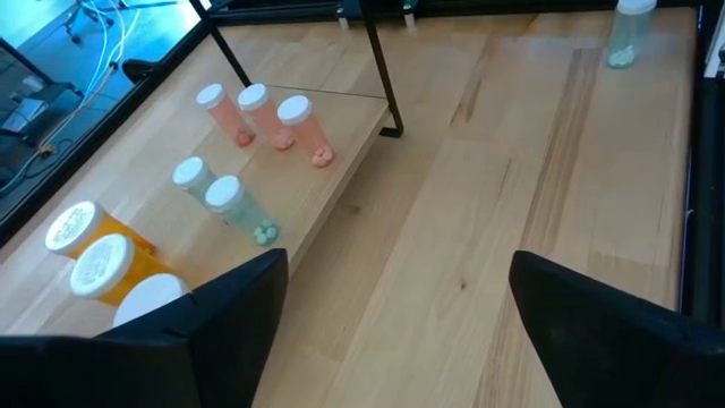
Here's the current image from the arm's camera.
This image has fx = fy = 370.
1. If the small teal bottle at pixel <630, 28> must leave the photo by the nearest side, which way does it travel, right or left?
right
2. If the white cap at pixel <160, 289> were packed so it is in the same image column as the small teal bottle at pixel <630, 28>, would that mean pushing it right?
yes
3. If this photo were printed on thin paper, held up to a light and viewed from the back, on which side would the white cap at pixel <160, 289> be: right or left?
right
